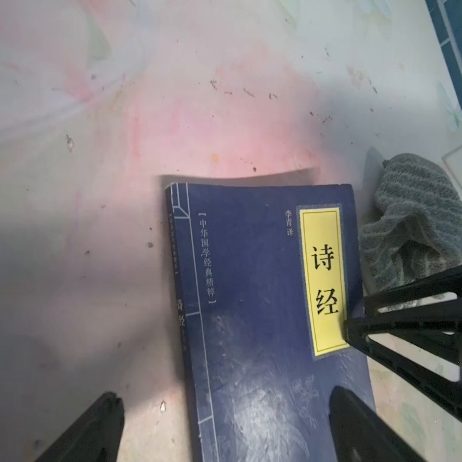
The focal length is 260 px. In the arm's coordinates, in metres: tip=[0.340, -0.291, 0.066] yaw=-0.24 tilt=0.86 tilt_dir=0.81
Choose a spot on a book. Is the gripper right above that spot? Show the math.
Book: at (268, 281)
Going straight down, the gripper lands at: (183, 372)
Error right in the image ≈ 0.048 m
Error up in the image ≈ 0.045 m
Image right, in the arm's axes = (cos(yaw), sin(yaw)) = (cos(-0.24), sin(-0.24)) = (0.971, -0.238)
Image up, in the arm's axes = (-sin(yaw), cos(yaw)) = (0.238, 0.971)
Move = error right × image right + error up × image up = 0.048 × (0.971, -0.238) + 0.045 × (0.238, 0.971) = (0.057, 0.032) m
Goal = tip + move = (0.340, -0.291) + (0.057, 0.032) = (0.397, -0.259) m
Length of the move = √(0.057² + 0.032²) = 0.065 m
Lined up (within 0.02 m)? 0.065 ≥ 0.02, so no
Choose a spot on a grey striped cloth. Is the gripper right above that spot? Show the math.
Grey striped cloth: at (417, 241)
Going straight down, the gripper lands at: (183, 372)
Error right in the image ≈ 0.193 m
Error up in the image ≈ 0.083 m
Image right, in the arm's axes = (cos(yaw), sin(yaw)) = (cos(-0.24), sin(-0.24)) = (0.971, -0.238)
Image up, in the arm's axes = (-sin(yaw), cos(yaw)) = (0.238, 0.971)
Move = error right × image right + error up × image up = 0.193 × (0.971, -0.238) + 0.083 × (0.238, 0.971) = (0.207, 0.035) m
Goal = tip + move = (0.340, -0.291) + (0.207, 0.035) = (0.547, -0.256) m
Length of the move = √(0.207² + 0.035²) = 0.210 m
Lined up (within 0.02 m)? 0.210 ≥ 0.02, so no
